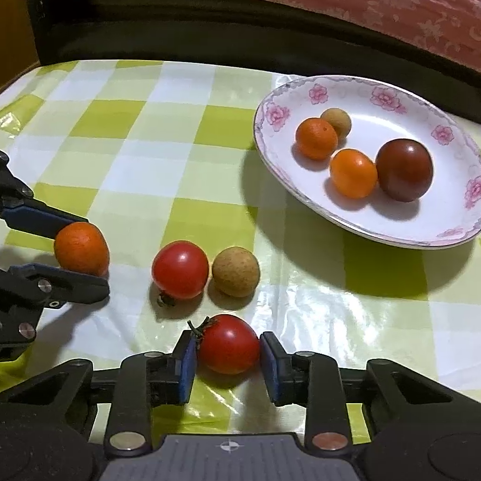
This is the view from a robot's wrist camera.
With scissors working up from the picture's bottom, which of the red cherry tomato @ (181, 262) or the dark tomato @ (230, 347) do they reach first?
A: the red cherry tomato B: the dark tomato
B: the dark tomato
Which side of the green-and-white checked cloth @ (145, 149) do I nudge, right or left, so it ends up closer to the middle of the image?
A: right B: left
B: left
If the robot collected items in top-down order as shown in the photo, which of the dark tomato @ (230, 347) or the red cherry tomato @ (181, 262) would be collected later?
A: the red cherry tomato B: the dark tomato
B: the dark tomato
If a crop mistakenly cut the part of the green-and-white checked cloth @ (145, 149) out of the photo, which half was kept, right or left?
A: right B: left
A: right
